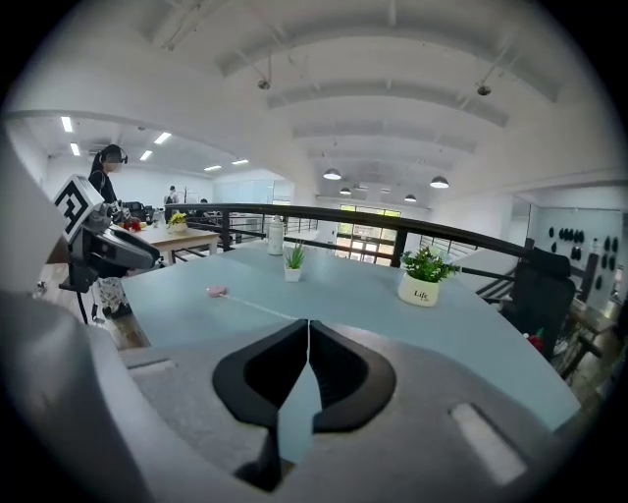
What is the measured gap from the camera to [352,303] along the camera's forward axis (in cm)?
38.1

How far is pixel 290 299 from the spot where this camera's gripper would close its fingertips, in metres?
0.282

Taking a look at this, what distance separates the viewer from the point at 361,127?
128.85 inches

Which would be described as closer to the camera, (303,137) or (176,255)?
(176,255)

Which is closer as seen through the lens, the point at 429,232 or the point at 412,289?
the point at 412,289

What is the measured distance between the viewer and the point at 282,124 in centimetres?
353.4

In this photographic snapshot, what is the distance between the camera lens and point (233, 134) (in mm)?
2513

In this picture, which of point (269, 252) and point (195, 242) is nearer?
point (269, 252)

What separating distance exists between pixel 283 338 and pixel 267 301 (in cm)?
29.8

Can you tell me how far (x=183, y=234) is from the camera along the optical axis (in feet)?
3.234

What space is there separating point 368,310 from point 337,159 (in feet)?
19.490

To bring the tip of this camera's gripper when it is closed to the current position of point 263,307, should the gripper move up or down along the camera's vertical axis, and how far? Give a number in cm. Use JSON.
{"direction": "down", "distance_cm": 8.3}

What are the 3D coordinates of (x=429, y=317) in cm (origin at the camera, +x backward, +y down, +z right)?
(-31.2, 18.4, 31.7)

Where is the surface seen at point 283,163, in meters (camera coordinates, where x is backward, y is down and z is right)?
(-4.302, -2.698, -0.849)

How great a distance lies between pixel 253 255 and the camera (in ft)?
2.262

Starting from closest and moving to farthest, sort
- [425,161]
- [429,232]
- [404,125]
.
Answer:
[429,232] → [404,125] → [425,161]

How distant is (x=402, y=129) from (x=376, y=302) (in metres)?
4.664

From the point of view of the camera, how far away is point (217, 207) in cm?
127.5

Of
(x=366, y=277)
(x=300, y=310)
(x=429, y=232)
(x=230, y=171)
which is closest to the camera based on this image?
(x=300, y=310)

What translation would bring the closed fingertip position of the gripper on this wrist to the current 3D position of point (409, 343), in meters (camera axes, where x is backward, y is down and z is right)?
(-0.128, 0.136, 0.206)

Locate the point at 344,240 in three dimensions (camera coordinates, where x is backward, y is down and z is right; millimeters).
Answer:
(-6859, -404, 1638)

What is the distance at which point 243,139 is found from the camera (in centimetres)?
281.3

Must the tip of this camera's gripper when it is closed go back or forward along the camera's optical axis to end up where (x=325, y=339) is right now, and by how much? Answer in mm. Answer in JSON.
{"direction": "back", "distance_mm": 22}

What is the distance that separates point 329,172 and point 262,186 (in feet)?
8.757

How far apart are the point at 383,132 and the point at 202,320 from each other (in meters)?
4.991

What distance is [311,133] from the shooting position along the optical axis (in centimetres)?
387.3

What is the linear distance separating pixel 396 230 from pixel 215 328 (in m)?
0.925
